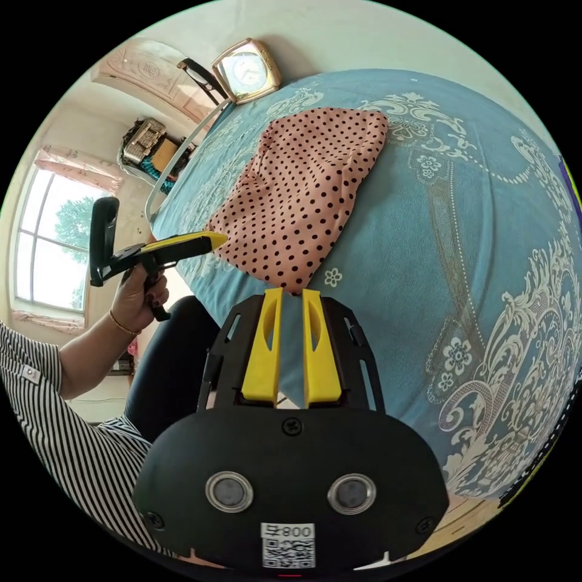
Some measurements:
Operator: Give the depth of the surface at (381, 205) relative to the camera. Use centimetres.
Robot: The camera is 23.3 cm from the surface at (381, 205).
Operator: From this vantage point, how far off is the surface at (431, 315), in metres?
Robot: It's roughly 0.178 m from the lens.
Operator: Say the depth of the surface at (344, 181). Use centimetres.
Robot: 23.4 cm.
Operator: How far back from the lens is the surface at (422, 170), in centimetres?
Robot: The surface at (422, 170) sits about 19.9 cm away.
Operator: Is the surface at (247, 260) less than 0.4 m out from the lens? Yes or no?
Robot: yes
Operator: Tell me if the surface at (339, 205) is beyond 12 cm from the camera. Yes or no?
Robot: yes
